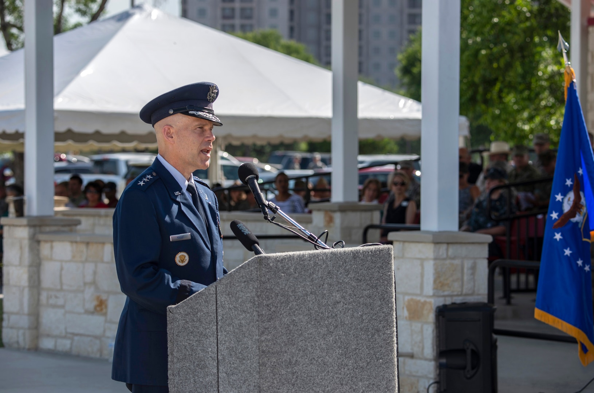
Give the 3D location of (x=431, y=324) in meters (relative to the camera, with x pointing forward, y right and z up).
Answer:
(10.56, 0.96, -0.92)

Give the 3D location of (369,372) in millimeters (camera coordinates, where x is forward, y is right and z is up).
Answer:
(4887, 243, -586)

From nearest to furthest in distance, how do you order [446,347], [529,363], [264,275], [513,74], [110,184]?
[264,275], [446,347], [529,363], [110,184], [513,74]

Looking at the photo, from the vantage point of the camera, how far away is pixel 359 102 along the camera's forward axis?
19.6 metres

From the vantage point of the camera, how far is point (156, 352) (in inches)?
219

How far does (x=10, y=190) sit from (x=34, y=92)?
9.38 meters

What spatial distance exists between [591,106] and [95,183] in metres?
9.45

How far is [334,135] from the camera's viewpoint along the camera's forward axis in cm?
1534

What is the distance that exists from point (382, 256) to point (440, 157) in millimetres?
6064

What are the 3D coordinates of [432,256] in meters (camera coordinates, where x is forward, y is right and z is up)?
(10.58, 0.98, -0.43)

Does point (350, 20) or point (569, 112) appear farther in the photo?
point (350, 20)

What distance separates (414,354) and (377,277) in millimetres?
5913

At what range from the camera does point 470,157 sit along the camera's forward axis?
75.9 feet

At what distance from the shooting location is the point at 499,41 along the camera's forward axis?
40.2 meters

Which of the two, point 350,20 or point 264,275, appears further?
point 350,20

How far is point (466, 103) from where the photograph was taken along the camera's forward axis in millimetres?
42000

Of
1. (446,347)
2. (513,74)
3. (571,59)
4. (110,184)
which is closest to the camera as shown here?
(446,347)

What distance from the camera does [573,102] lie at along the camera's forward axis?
35.8 ft

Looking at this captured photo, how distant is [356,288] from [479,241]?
6.04 m

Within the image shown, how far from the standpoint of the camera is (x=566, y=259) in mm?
10570

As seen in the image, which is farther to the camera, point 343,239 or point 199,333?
point 343,239

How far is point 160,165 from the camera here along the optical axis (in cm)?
582

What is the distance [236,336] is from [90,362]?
897cm
